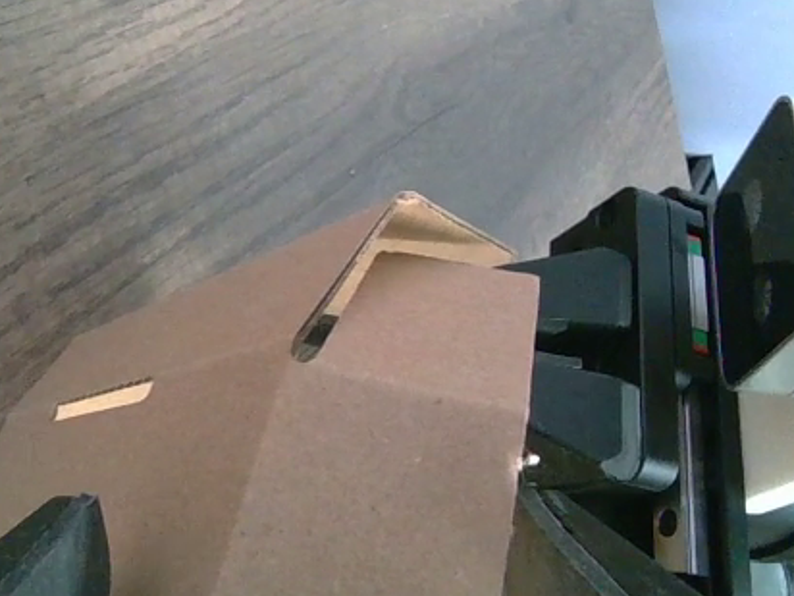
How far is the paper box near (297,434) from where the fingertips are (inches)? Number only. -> 0.5
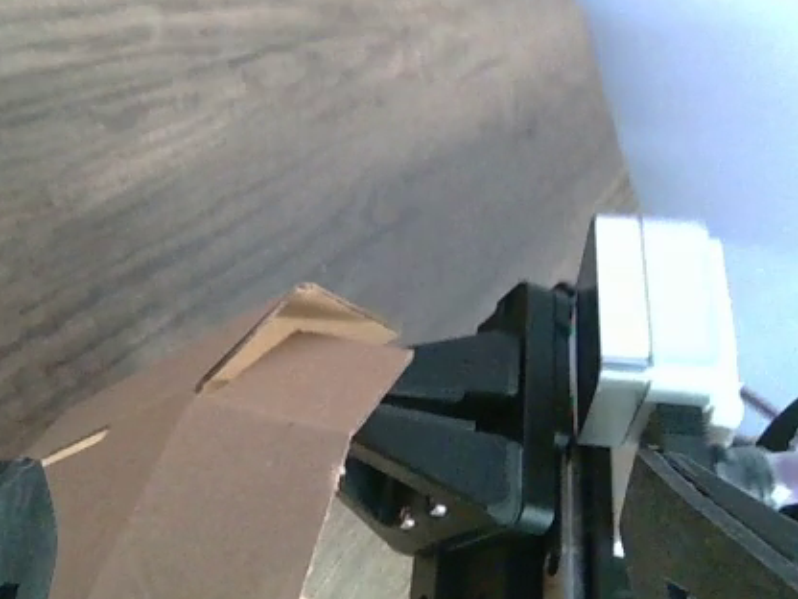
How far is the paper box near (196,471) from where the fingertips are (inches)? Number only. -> 1.2
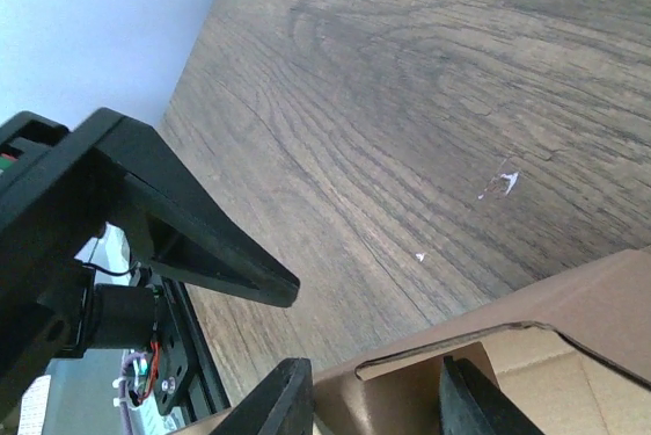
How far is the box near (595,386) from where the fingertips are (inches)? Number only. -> 4.8
